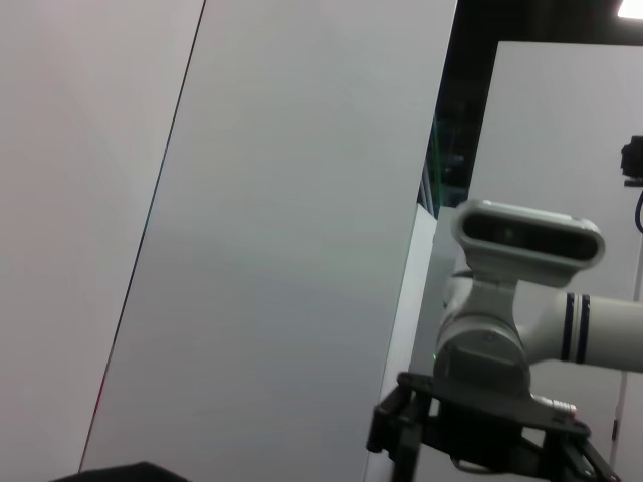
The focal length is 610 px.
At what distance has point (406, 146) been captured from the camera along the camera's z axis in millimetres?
883

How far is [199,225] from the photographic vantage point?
2.928 feet

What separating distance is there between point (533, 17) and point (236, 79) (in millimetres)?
3449

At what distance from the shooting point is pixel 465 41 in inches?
164.12

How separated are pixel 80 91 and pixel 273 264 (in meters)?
0.336

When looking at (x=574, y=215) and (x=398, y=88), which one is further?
(x=574, y=215)

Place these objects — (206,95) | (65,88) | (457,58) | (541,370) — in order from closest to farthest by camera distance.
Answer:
1. (65,88)
2. (206,95)
3. (541,370)
4. (457,58)

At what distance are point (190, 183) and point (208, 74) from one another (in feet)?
0.556

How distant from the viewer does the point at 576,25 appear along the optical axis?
3.791 metres

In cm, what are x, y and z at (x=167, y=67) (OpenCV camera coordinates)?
(-21.1, -25.2, 88.0)

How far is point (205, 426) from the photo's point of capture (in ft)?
2.797

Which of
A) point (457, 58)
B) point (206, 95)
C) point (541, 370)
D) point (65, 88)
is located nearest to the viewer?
point (65, 88)

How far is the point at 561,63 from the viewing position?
144.3 cm

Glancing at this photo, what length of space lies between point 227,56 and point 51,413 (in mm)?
561

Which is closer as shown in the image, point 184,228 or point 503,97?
point 184,228

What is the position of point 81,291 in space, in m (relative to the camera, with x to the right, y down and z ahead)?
(-0.306, 0.063, 0.808)

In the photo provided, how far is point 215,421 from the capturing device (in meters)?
0.852

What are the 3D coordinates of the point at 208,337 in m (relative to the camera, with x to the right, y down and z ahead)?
(-0.151, 0.134, 0.869)

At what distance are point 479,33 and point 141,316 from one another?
12.336ft

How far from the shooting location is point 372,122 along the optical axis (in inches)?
35.25

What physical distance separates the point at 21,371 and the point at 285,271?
0.356 meters

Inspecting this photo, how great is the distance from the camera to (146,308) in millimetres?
878

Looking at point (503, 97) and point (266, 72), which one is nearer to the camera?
point (266, 72)
